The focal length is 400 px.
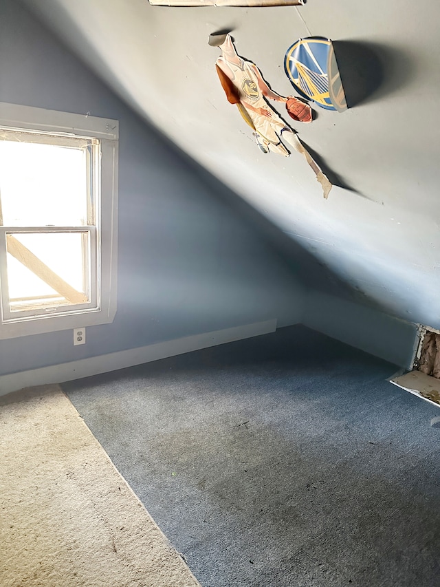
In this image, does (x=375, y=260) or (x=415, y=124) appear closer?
(x=415, y=124)

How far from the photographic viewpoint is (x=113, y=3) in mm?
1560

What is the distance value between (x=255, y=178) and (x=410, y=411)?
1.83m

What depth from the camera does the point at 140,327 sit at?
3.09 m

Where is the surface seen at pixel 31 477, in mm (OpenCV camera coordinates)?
(-885, 864, 1896)

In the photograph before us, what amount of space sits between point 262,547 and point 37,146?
2427 millimetres

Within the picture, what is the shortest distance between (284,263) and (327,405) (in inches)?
62.6

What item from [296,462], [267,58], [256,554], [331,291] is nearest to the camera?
[267,58]

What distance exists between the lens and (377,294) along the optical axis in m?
3.13

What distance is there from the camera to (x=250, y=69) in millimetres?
1412

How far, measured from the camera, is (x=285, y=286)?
13.3 feet

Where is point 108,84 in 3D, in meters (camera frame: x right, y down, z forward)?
(-0.67, -1.26, 2.44)

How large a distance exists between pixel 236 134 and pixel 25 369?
195cm

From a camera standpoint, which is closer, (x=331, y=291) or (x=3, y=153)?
(x=3, y=153)

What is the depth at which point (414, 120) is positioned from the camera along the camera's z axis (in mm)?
1170

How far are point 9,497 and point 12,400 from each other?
0.83 m

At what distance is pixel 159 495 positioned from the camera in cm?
185

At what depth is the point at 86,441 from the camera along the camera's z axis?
2.17 meters

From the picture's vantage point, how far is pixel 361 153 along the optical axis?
57.9 inches

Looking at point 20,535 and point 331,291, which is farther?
point 331,291

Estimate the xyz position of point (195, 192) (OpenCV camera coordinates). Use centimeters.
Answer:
(-19, -77, 309)

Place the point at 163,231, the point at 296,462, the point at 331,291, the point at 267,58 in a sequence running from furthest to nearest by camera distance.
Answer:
the point at 331,291, the point at 163,231, the point at 296,462, the point at 267,58

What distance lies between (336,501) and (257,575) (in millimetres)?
567
